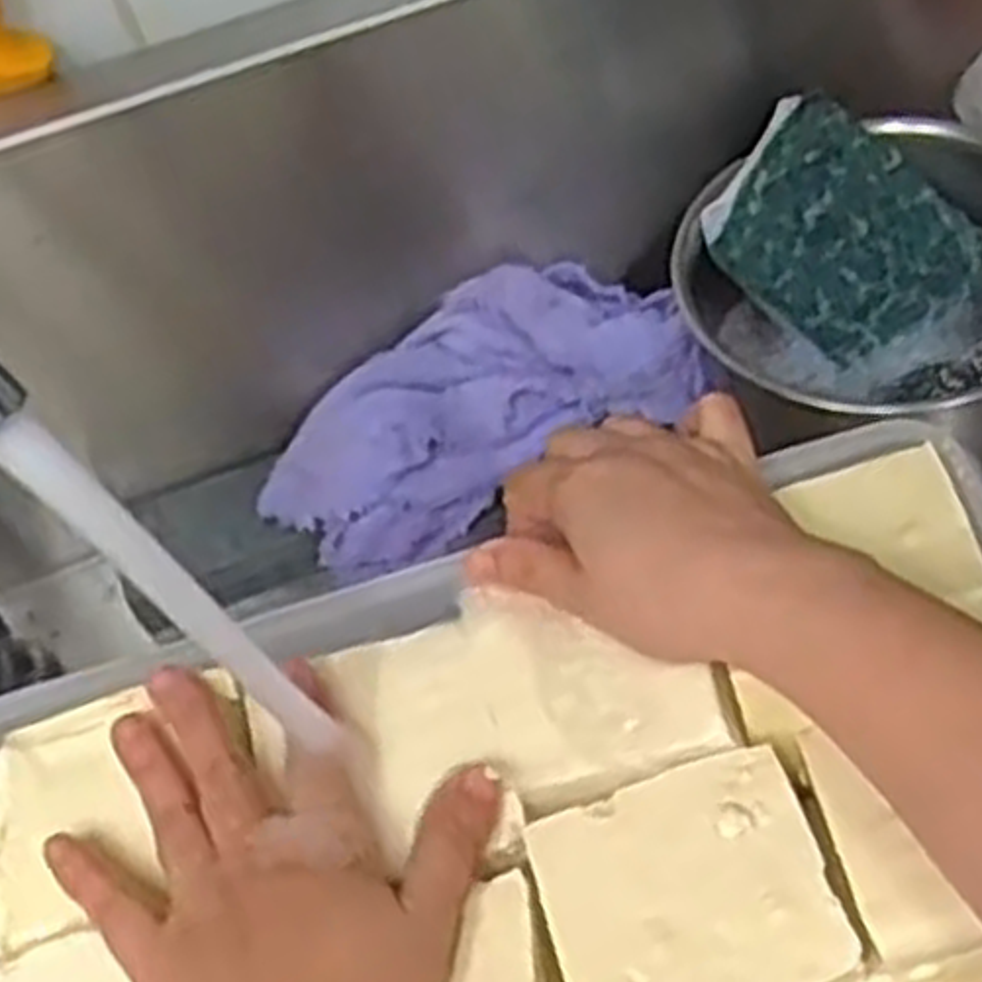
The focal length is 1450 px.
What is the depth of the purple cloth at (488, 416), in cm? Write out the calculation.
Opposite edges: (286, 525), (673, 291)
Real span: about 18.7 cm
Span in pixels = sqrt((673 - 286)^2 + (525 - 291)^2) = 452 px
Depth = focal length * real span / span in pixels = 1450 * 18.7 / 452 = 60.0 cm
